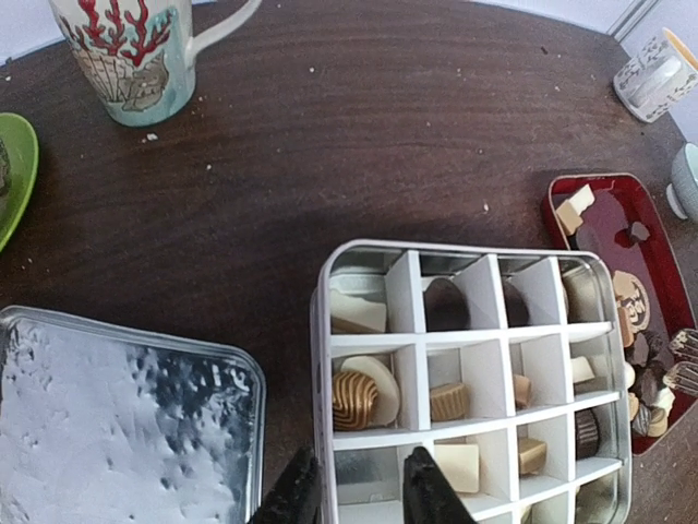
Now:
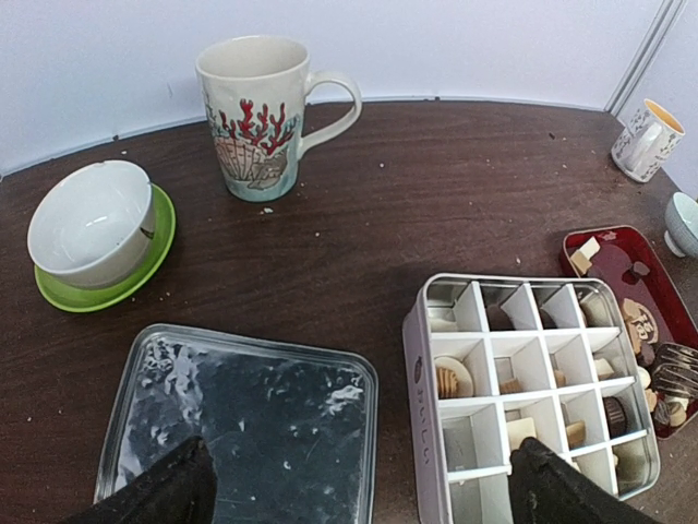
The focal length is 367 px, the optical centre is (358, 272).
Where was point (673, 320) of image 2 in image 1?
[667, 298]
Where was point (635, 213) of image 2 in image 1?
[636, 158]
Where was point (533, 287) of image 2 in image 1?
[501, 258]
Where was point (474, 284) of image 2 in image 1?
[412, 255]
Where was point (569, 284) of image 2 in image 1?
[553, 257]
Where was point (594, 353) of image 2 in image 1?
[573, 348]
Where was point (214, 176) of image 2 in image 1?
[96, 96]
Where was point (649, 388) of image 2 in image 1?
[632, 391]
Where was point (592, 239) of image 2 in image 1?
[586, 187]
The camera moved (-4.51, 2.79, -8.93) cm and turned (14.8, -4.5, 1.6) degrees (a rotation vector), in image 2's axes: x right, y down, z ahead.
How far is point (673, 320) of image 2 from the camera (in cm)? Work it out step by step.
Match in image 1: (667, 298)
Lens distortion: too large to triangulate
Estimated depth ≈ 33.4 cm
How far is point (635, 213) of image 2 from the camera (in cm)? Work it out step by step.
Match in image 1: (636, 158)
Lens distortion: too large to triangulate
Estimated depth ≈ 43.3 cm
